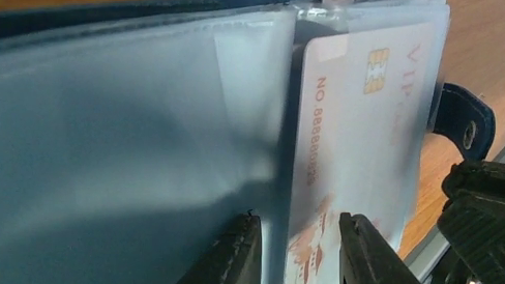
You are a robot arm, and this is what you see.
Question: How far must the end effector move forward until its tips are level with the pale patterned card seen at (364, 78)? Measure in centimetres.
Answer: 2.0 centimetres along the approach axis.

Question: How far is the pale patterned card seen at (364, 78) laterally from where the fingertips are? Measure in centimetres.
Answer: About 1.5 centimetres right.

